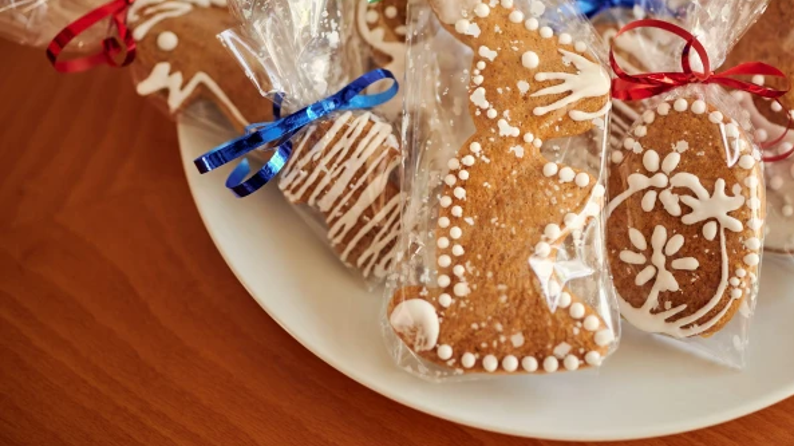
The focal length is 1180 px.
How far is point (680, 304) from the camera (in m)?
0.35
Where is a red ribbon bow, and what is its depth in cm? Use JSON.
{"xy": [692, 77], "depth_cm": 36.5}
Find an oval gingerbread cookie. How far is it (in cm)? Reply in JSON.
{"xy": [684, 218], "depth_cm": 34.8}
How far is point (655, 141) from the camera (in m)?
0.36
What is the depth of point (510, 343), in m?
0.34
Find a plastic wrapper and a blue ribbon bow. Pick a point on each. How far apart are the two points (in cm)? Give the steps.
Plastic wrapper: at (497, 162), depth ~ 35.5 cm
Blue ribbon bow: at (287, 130), depth ~ 36.6 cm
Offset in the image plane ~ 6.6 cm
Depth offset = 36.6 - 35.5 = 1.1 cm
Total distance = sqrt(offset in the image plane**2 + depth offset**2) = sqrt(6.6**2 + 1.1**2) = 6.7 cm
